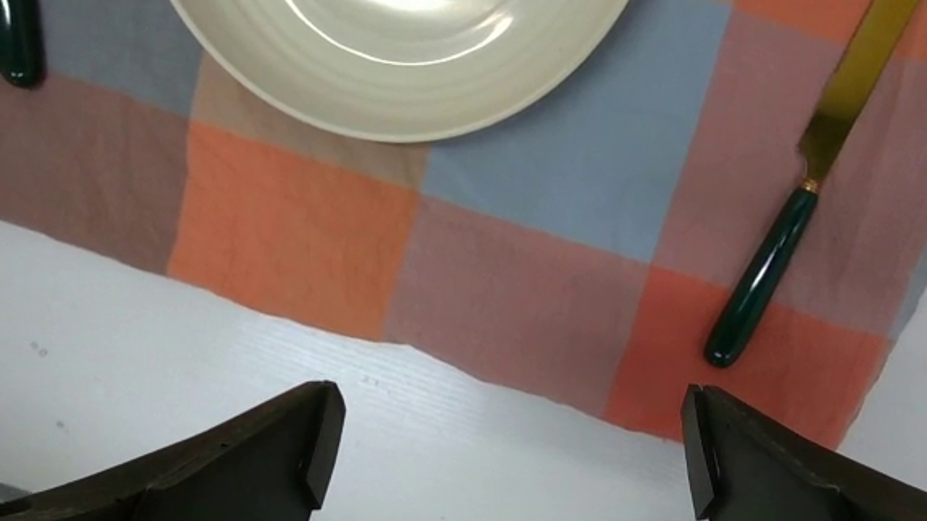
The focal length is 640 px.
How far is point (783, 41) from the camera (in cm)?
24.4
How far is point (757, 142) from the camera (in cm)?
25.4
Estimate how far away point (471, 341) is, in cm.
28.4
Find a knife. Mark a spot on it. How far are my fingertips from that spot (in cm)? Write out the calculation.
Where the fingertips would meet: pixel (508, 400), depth ~ 14.9 cm
Knife: pixel (822, 153), depth ~ 25.2 cm
Forward = object depth - fingertip depth = 25.2 - 14.9 = 10.3 cm
Right of the fingertips ~ 12.1 cm
Down from the fingertips ~ -8.5 cm
Straight-line distance = sqrt(forward**2 + right**2 + down**2) = sqrt(10.3**2 + 12.1**2 + (-8.5)**2) = 18.0 cm
